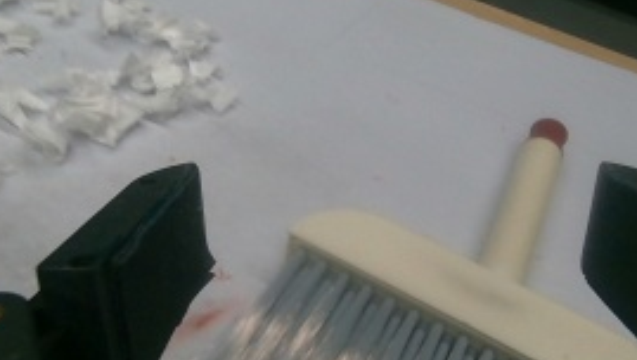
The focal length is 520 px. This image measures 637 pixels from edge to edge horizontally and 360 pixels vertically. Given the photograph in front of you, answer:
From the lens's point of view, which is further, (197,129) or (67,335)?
(197,129)

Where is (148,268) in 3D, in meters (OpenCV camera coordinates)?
(-0.024, 0.013, 0.076)

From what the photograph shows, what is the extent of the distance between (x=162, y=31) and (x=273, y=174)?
0.145 m

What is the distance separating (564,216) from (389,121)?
0.112 m

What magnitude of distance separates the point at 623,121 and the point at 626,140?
0.025 m

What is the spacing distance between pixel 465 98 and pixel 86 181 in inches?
9.30

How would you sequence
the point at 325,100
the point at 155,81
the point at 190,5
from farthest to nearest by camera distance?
the point at 190,5
the point at 325,100
the point at 155,81

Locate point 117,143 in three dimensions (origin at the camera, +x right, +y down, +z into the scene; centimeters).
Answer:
(-9.7, -1.8, 25.5)

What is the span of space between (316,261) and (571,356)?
0.323 feet

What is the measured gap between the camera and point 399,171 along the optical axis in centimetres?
27.5

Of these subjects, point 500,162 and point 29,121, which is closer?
point 29,121

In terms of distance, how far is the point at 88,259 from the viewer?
69mm

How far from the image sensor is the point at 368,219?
214 mm

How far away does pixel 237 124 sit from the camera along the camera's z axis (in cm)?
28.2

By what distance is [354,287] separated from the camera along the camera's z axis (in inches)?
7.72

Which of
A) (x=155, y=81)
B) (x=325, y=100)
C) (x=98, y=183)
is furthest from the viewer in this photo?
(x=325, y=100)

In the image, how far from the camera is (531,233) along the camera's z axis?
23.9 centimetres

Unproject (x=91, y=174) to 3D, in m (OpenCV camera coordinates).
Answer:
(-0.101, -0.003, 0.237)

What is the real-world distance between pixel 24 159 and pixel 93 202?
41 mm

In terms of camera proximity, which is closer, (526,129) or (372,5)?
(526,129)

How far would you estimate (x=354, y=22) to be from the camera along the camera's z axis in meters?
0.401

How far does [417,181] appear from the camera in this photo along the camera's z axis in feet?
0.888

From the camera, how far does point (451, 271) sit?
0.197m
